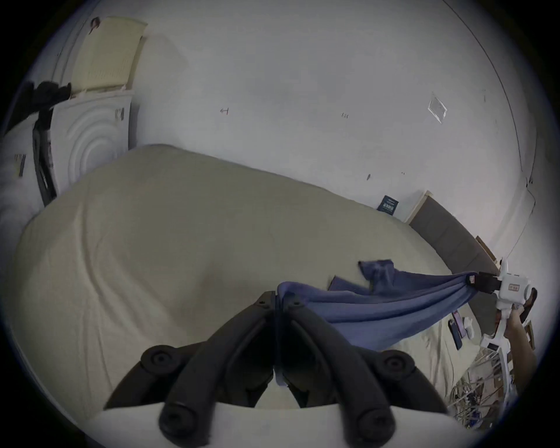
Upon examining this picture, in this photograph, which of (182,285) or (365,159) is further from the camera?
(365,159)

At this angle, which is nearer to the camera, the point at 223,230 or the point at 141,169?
the point at 223,230

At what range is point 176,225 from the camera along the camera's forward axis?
0.35 metres

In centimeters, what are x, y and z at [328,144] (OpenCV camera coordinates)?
(27.7, -46.3, 86.4)

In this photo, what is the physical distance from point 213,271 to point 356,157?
1.00 meters

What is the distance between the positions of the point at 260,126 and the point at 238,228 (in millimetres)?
658

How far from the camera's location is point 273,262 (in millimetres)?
370

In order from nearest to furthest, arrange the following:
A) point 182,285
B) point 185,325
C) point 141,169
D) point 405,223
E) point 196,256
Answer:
point 185,325 < point 182,285 < point 196,256 < point 141,169 < point 405,223

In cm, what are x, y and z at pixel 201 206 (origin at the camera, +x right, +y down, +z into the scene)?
(-22.6, -5.2, 43.7)

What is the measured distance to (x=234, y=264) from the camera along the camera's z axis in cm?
32.5

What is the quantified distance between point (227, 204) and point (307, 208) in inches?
12.61

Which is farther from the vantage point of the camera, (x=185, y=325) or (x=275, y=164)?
(x=275, y=164)

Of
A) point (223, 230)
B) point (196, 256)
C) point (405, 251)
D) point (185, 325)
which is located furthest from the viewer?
point (405, 251)

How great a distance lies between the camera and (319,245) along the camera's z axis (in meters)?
0.48

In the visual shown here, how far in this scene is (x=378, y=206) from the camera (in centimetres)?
111.9

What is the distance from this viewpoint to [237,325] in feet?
0.24

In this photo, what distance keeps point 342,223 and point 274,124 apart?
626mm

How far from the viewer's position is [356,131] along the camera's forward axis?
31.87 inches

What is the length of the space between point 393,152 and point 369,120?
29.3cm

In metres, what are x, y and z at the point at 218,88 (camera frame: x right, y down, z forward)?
(-0.330, -0.725, 0.644)

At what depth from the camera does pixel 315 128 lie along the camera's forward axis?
807mm

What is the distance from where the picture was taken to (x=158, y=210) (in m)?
0.36

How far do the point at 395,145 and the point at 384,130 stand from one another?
5.76 inches
